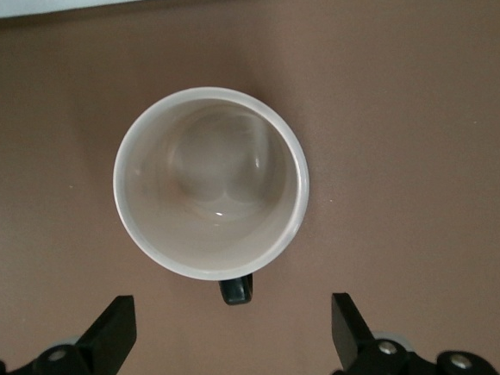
the cup left/right of gripper - Left.
the cup height off gripper centerline, wrist view - Up by 45 mm.
the cup camera range - 244 mm.
